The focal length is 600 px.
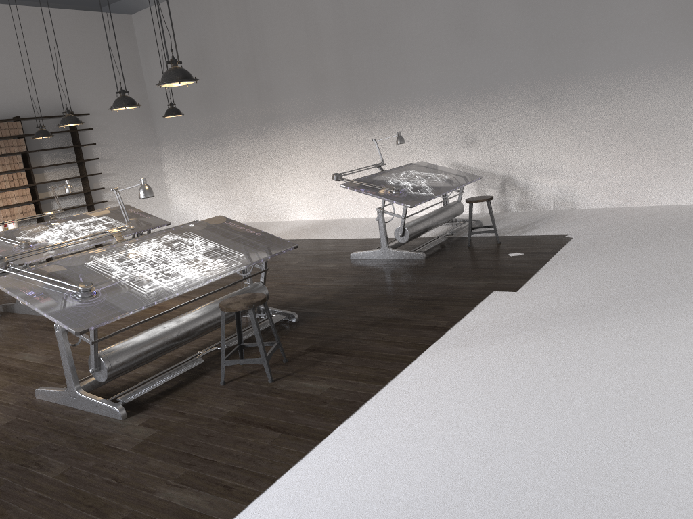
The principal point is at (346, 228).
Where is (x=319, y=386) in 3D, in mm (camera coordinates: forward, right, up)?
(3700, -165, -977)

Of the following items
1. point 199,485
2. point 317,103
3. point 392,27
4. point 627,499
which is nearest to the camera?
point 627,499

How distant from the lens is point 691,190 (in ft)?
23.9

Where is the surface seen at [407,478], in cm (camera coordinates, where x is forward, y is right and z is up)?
(263, 27, -110)

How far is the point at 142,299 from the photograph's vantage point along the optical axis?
3.84 meters

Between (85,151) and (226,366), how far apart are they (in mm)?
8288

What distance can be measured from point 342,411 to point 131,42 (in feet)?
35.3

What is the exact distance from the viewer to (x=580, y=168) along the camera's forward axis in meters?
7.95

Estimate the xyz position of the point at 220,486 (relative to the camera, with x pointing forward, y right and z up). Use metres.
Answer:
(2.77, -0.58, -1.20)

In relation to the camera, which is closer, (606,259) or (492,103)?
(606,259)

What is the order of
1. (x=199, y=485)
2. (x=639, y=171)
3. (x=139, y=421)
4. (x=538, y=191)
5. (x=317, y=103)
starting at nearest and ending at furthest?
(x=199, y=485) → (x=139, y=421) → (x=639, y=171) → (x=538, y=191) → (x=317, y=103)

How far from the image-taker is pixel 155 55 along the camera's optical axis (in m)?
11.9

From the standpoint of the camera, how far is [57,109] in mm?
10681

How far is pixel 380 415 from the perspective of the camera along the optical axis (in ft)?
10.6

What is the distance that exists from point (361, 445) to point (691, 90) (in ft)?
20.8

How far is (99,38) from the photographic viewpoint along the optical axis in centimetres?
1142

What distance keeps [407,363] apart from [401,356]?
134 mm

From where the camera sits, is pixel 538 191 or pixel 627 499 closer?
pixel 627 499

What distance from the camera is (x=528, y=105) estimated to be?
813cm

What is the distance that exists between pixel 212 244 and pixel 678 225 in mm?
4878

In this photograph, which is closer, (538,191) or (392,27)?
(538,191)

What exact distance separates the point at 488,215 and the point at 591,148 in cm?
163

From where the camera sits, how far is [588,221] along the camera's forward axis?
7201 mm
